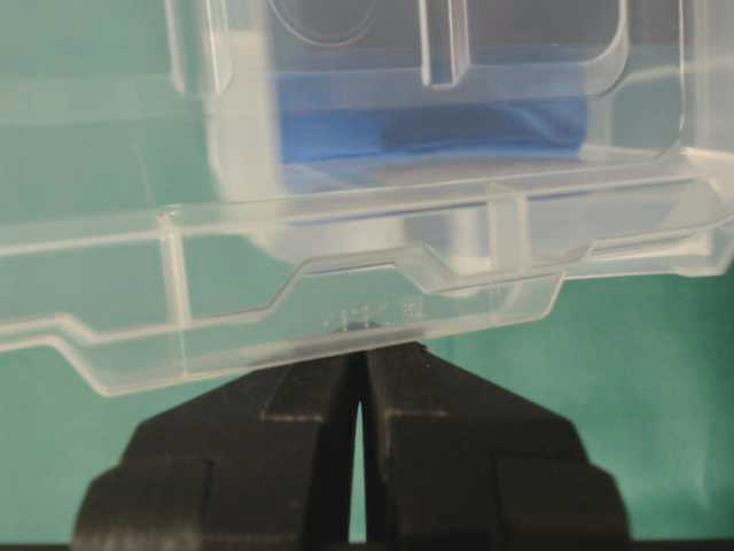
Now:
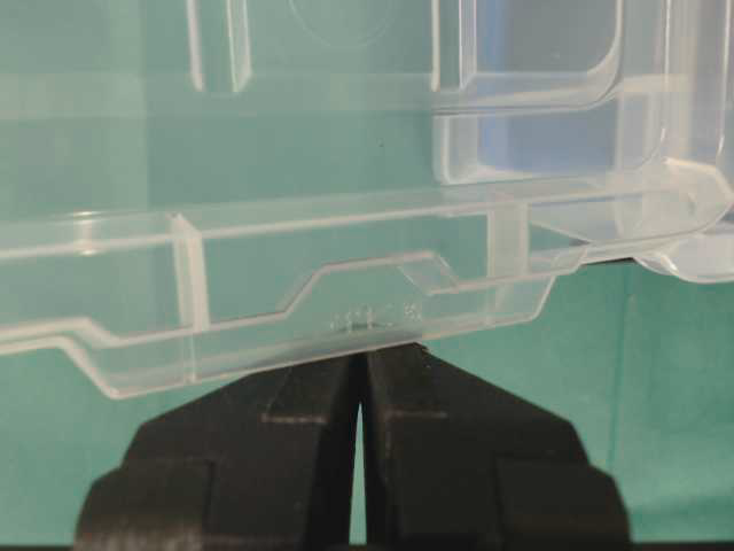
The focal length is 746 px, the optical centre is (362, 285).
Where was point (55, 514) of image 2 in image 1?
out of view
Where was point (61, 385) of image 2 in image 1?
out of view
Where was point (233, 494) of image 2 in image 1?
on the gripper
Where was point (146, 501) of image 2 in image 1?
on the gripper
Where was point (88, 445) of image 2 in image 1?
out of view
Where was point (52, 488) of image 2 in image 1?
out of view
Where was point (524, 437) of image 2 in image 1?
on the gripper
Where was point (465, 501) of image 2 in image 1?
on the gripper
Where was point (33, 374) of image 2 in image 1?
out of view
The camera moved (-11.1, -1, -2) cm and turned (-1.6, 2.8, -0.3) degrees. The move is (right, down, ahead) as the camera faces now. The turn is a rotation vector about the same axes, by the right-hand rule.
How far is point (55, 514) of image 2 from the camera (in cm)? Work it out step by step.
Same point in image 1: out of view, so can't triangulate
Depth by eye: about 33.7 cm
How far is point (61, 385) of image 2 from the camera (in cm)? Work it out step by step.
Same point in image 1: out of view, so can't triangulate
Depth by eye: about 32.6 cm
